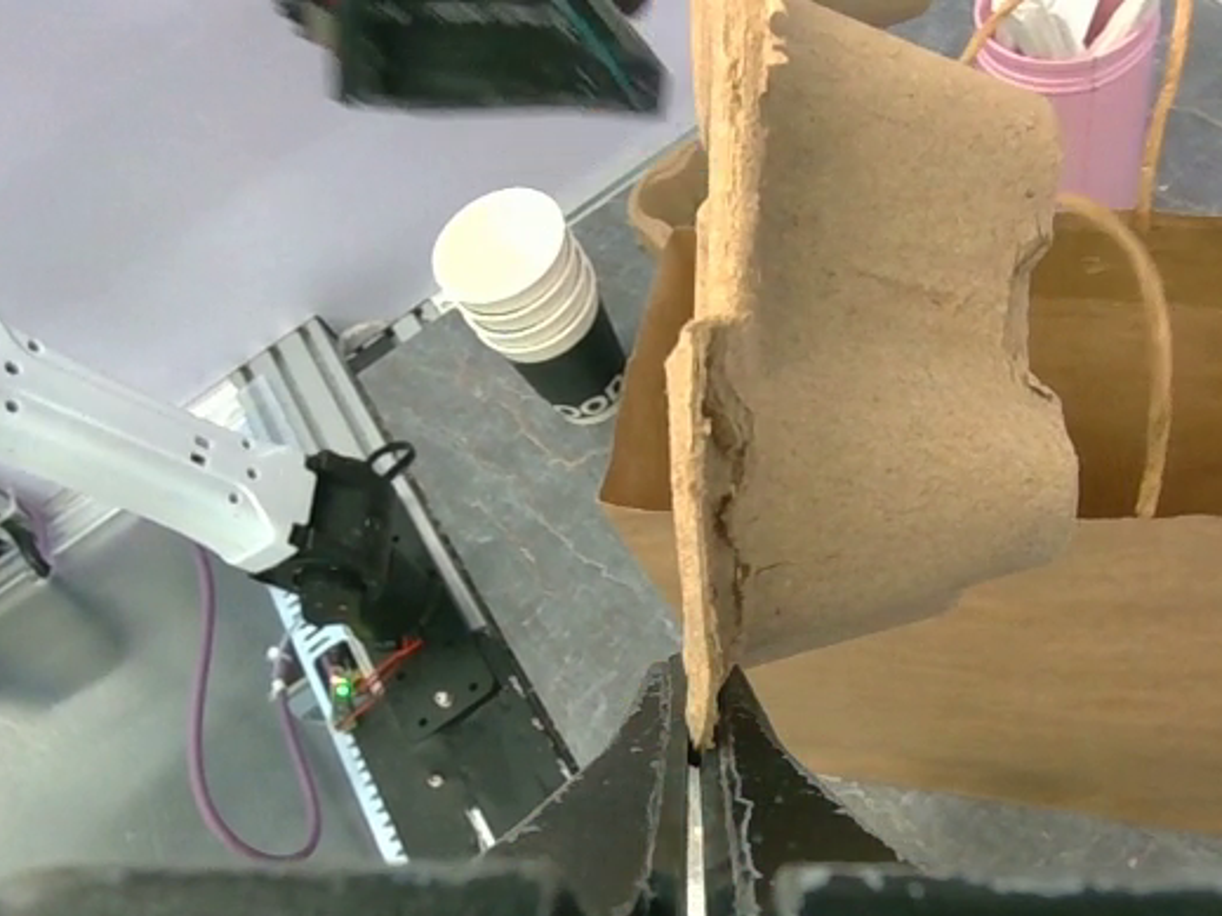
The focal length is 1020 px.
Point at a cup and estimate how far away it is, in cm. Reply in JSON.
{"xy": [509, 260], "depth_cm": 61.1}
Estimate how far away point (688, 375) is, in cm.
9.3
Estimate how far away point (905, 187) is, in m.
0.109
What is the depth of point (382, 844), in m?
0.640
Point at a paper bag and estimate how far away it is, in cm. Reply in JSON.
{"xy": [1147, 684], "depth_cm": 37.0}
